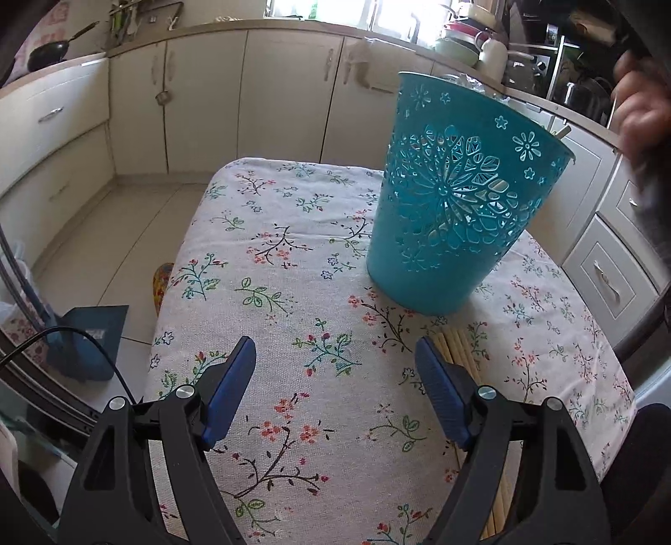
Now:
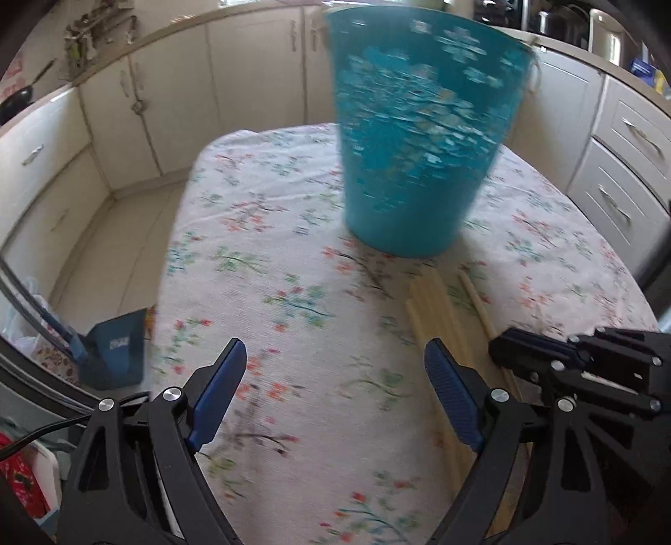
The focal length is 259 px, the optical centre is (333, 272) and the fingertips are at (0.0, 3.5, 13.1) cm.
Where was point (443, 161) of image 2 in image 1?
[480, 238]
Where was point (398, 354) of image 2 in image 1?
[416, 402]
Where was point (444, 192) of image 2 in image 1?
[471, 263]
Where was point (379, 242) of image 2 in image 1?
[402, 298]
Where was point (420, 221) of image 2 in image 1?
[445, 285]
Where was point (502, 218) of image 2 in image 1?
[501, 282]
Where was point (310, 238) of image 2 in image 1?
[335, 283]
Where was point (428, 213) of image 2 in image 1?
[453, 279]
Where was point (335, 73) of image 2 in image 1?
[396, 133]
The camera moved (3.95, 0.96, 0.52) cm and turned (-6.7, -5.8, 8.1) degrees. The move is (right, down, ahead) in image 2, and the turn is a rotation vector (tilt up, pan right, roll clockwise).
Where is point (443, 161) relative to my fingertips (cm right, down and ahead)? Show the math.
Same point in image 1: (480, 238)
Lens distortion: too large to triangulate
Depth ≈ 11.8 cm
Right of the camera ≈ 5.8 cm
Down from the camera ≈ -5.8 cm
Offset = (right, down, depth) - fingertips = (5.8, -5.8, 11.8) - (0.0, 3.5, 13.1) = (5.8, -9.3, -1.3) cm
Would the fingertips close on that exact spot? no
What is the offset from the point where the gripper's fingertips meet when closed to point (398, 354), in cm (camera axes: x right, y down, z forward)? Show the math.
Same point in image 1: (416, 402)
Lens distortion: too large to triangulate
Depth ≈ 13.8 cm
Right of the camera ≈ 3.7 cm
Down from the camera ≈ 4.6 cm
Offset = (right, down, depth) - fingertips = (3.7, 4.6, 13.8) - (0.0, 3.5, 13.1) = (3.7, 1.1, 0.7) cm
Would the fingertips close on that exact spot? maybe
